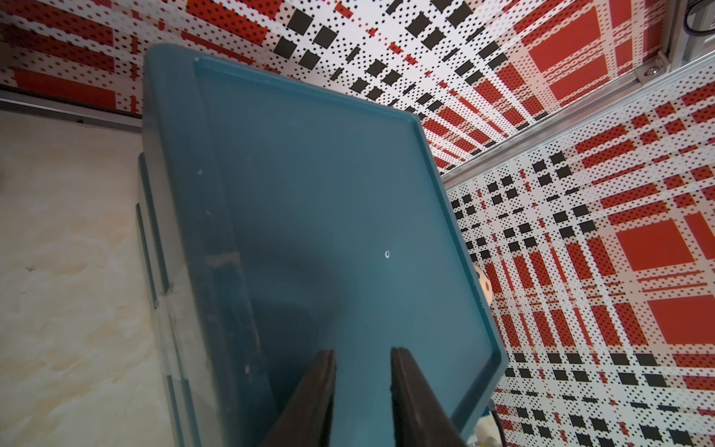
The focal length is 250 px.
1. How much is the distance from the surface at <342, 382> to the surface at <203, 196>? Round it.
3 inches.
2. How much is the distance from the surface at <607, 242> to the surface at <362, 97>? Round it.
20 inches.
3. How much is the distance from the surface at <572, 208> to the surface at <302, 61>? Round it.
22 inches.
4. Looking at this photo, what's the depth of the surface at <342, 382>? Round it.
4 inches.
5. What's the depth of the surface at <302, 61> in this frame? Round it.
12 inches.
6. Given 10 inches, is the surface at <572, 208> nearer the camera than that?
No.
